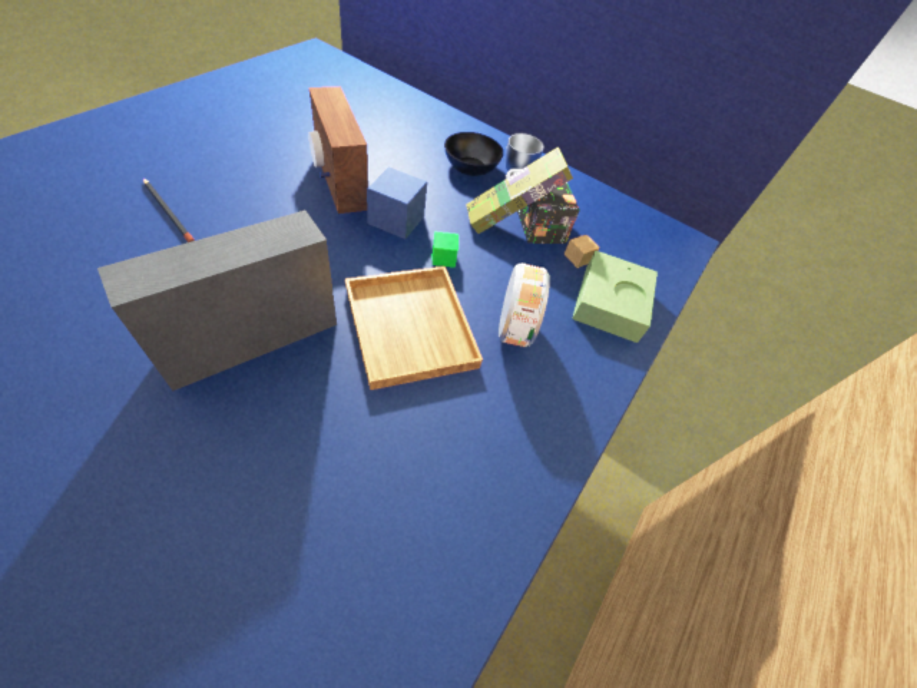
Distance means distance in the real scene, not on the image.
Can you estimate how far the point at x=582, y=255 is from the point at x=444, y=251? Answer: 178 mm
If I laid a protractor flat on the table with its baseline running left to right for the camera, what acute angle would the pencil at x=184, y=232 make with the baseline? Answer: 48°
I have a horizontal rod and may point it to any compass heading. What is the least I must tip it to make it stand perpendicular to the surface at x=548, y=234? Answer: 0°
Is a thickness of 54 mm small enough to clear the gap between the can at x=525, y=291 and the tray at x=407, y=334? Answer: nope
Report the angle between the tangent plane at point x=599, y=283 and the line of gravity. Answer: 90°
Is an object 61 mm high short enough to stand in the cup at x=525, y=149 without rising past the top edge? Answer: nope
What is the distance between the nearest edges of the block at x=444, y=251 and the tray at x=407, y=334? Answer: 16 mm
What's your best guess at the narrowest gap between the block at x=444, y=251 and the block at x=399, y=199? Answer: 37 mm
